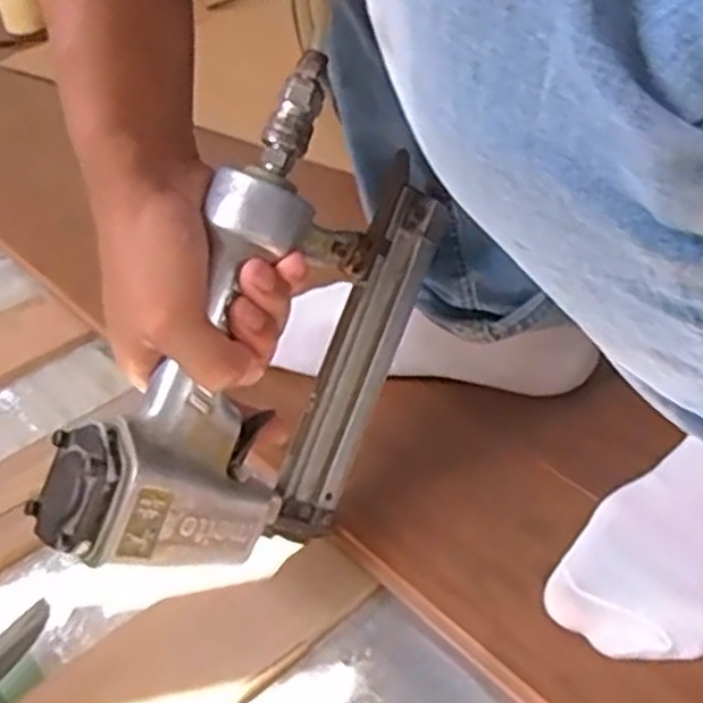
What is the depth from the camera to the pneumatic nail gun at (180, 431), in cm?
45.0
